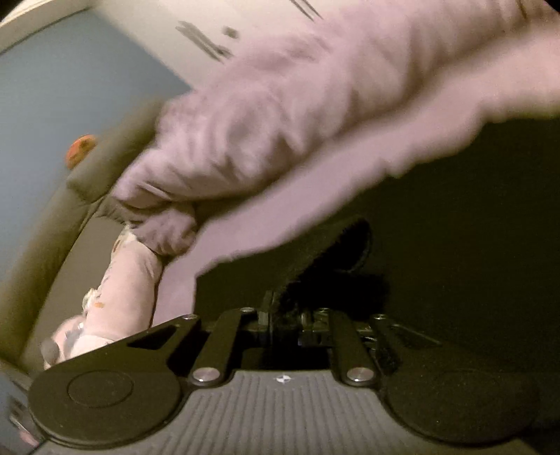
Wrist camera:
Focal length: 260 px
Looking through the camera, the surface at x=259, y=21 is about 1448 millimeters away.
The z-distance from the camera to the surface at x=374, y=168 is 327 millimeters.
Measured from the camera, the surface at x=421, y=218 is 208 millimeters away.
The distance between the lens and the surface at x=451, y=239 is 177 millimeters.
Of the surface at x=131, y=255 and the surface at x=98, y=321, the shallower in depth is the surface at x=98, y=321.
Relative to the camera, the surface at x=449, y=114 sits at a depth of 273 millimeters.
